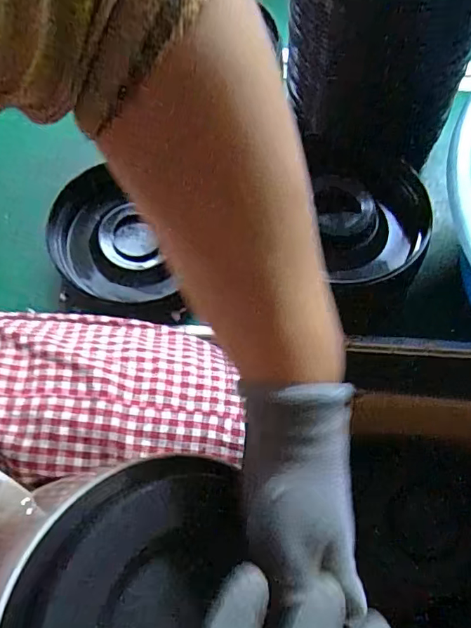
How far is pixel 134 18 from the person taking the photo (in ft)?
0.672

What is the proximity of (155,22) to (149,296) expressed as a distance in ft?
1.089

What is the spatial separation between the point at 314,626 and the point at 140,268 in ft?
1.277

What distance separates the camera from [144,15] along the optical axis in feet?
0.668

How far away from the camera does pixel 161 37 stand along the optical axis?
0.683ft

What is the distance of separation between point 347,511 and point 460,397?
0.936 ft

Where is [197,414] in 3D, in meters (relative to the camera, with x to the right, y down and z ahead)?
(-0.023, 0.075, 0.367)

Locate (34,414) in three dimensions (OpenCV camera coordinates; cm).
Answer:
(-13.0, 7.1, 36.4)

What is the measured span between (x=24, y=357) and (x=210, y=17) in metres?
0.270

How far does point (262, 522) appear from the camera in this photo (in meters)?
0.234

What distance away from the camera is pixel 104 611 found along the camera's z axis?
0.722 feet

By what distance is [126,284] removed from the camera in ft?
1.721

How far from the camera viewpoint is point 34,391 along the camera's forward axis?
1.231 ft

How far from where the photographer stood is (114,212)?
1.781ft

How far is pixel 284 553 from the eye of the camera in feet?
0.750

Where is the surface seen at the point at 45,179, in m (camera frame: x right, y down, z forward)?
(-0.186, -0.130, 0.590)
